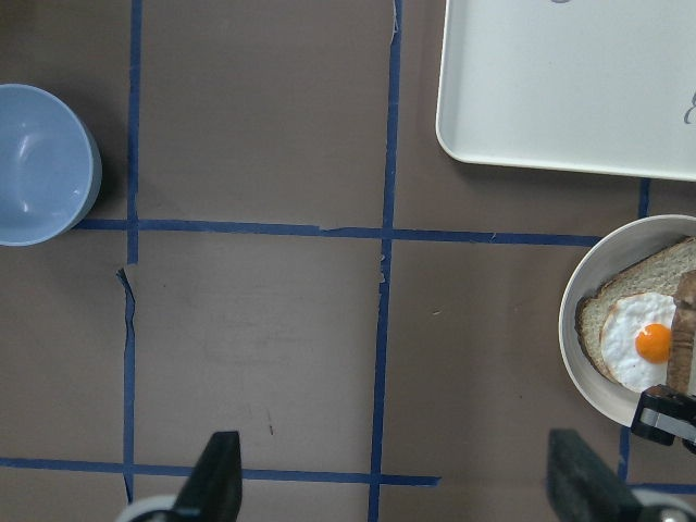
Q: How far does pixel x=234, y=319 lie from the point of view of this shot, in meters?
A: 0.485
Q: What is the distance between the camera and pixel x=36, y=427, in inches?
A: 19.4
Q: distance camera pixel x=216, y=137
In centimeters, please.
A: 47.5
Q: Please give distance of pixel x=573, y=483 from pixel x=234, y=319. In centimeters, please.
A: 39.5
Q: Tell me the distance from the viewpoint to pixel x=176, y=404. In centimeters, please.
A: 49.0
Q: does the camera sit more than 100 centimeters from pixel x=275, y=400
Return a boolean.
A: False
